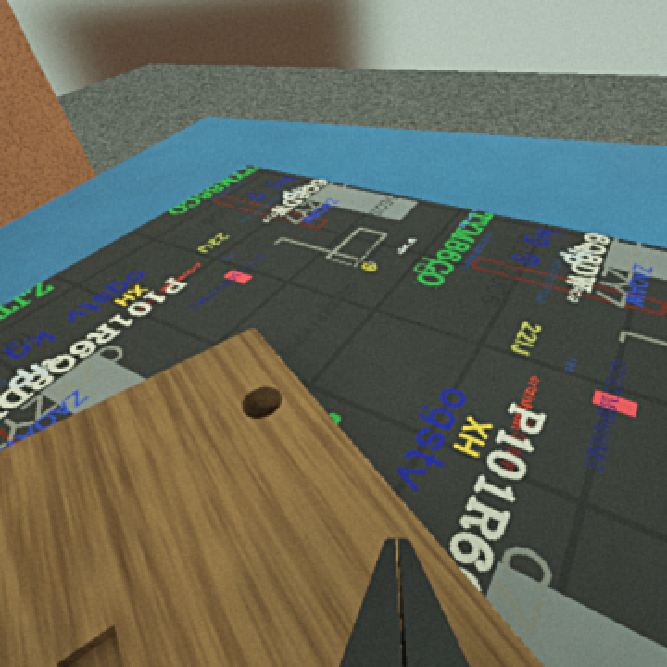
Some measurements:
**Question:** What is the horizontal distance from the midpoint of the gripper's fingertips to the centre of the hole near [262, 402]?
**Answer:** about 2.9 in

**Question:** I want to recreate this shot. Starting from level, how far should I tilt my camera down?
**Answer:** about 42°

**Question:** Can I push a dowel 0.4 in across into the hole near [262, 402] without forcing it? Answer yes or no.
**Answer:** yes

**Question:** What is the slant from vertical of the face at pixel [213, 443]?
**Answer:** about 90°

